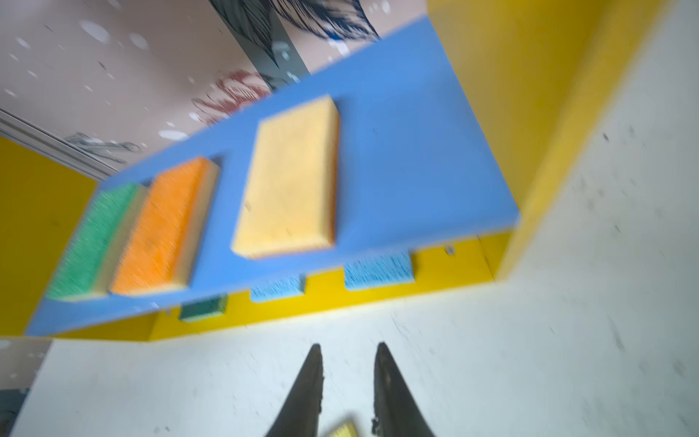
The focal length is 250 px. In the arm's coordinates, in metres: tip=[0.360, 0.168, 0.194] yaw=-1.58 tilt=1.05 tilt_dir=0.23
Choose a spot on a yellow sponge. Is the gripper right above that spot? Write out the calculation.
Yellow sponge: at (287, 208)
Going straight down, the gripper lands at: (417, 363)
Gap right in the image ≈ -0.047 m
Gap up in the image ≈ 0.082 m
Image right, in the arm's axes = (cos(yaw), sin(yaw)) = (cos(-1.58), sin(-1.58)) = (-0.009, -1.000)
Image up, in the arm's axes = (-sin(yaw), cos(yaw)) = (1.000, -0.009)
Move = gap right · image right + gap up · image up = -0.047 · (-0.009, -1.000) + 0.082 · (1.000, -0.009) = (0.082, 0.046) m
New position = tip + move = (0.360, 0.168) + (0.082, 0.046) = (0.442, 0.214) m
Distance to move = √(0.082² + 0.046²) = 0.094 m
Lined up (within 0.02 m)? 0.094 ≥ 0.02, so no
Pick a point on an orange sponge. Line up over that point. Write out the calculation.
Orange sponge: at (156, 263)
Going straight down, the gripper lands at: (417, 363)
Gap right in the image ≈ -0.170 m
Gap up in the image ≈ 0.065 m
Image right, in the arm's axes = (cos(yaw), sin(yaw)) = (cos(-1.58), sin(-1.58)) = (-0.009, -1.000)
Image up, in the arm's axes = (-sin(yaw), cos(yaw)) = (1.000, -0.009)
Move = gap right · image right + gap up · image up = -0.170 · (-0.009, -1.000) + 0.065 · (1.000, -0.009) = (0.067, 0.169) m
New position = tip + move = (0.360, 0.168) + (0.067, 0.169) = (0.427, 0.337) m
Distance to move = √(0.067² + 0.169²) = 0.182 m
Lined up before moving (within 0.02 m)? 0.182 ≥ 0.02, so no
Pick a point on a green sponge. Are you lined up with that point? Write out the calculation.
Green sponge: at (86, 269)
Going straight down, the gripper lands at: (417, 363)
Gap right in the image ≈ -0.279 m
Gap up in the image ≈ 0.075 m
Image right, in the arm's axes = (cos(yaw), sin(yaw)) = (cos(-1.58), sin(-1.58)) = (-0.009, -1.000)
Image up, in the arm's axes = (-sin(yaw), cos(yaw)) = (1.000, -0.009)
Move = gap right · image right + gap up · image up = -0.279 · (-0.009, -1.000) + 0.075 · (1.000, -0.009) = (0.078, 0.278) m
New position = tip + move = (0.360, 0.168) + (0.078, 0.278) = (0.438, 0.446) m
Distance to move = √(0.078² + 0.278²) = 0.289 m
Lined up (within 0.02 m)? 0.289 ≥ 0.02, so no
